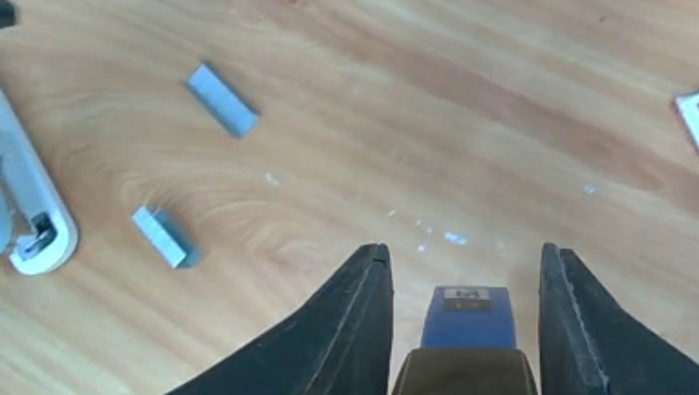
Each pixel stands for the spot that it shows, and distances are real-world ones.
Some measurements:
Operator: How far is point [641, 342] away from point [639, 375]? No need to be exact.
Robot: 1 centimeter.
Operator: How far is point [634, 172] away from point [308, 161]?
a: 13 centimeters
b: 18 centimeters
Robot: a
Operator: How far is point [172, 110] away from point [374, 198]?
a: 10 centimeters
b: 6 centimeters
Robot: a
Operator: I'm trying to figure out if point [641, 342] or point [634, 172] is closer to the camera. Which?
a: point [634, 172]
b: point [641, 342]
Robot: b
Operator: From the camera's point of view, is point [374, 198] more than 18 centimeters away?
a: Yes
b: No
Robot: a
Operator: Is point [639, 375] nearer to the camera than point [308, 161], or the other way round?
a: point [639, 375]
b: point [308, 161]
Robot: a
Operator: Depth of point [172, 110] from the viewer?
a: 75 centimeters
b: 16 centimeters
c: 7 centimeters
d: 34 centimeters
Robot: d
Operator: is the camera less than 60 centimeters away from point [480, 203]
a: No
b: Yes
Robot: b
